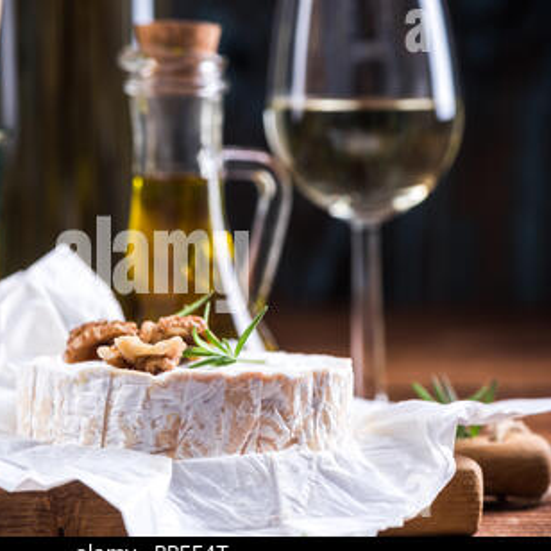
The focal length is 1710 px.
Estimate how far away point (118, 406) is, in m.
0.579
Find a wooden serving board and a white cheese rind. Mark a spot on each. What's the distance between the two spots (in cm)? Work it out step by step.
Wooden serving board: pixel (110, 523), depth ≈ 55.7 cm
White cheese rind: pixel (188, 405), depth ≈ 57.3 cm
Difference in the image plane ≈ 4.6 cm
Depth difference = 57.3 - 55.7 = 1.6 cm
Total distance = sqrt(difference in the image plane^2 + depth difference^2) = sqrt(4.6^2 + 1.6^2) = 4.9 cm
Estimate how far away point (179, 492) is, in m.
0.560
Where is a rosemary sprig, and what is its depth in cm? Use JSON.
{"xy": [220, 347], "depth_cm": 59.9}
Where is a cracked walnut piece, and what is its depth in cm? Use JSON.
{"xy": [144, 355], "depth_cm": 58.3}
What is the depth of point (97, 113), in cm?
85.0
